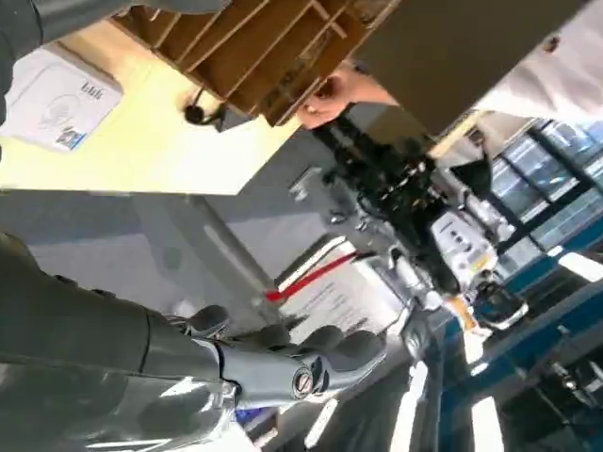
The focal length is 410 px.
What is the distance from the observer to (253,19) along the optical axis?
0.311 m

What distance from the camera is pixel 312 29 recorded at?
321 mm

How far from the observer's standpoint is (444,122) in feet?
1.335

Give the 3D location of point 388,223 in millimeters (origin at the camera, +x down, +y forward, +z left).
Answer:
(-13, 2256, -468)

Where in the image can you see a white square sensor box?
[58, 98]

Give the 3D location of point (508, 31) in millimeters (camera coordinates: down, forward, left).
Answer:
(-176, 380, -186)

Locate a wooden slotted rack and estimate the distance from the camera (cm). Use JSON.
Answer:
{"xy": [252, 47], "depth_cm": 31.5}

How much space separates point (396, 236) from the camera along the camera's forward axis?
2.259m

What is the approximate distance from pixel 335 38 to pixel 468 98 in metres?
0.145

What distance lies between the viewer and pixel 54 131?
346 mm

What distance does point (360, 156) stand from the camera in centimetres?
233.4

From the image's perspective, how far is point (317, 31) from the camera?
0.320m

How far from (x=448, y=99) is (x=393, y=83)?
0.059 m

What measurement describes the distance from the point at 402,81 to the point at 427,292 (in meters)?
1.854

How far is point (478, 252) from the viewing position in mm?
2120

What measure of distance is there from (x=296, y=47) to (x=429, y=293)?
1978 mm
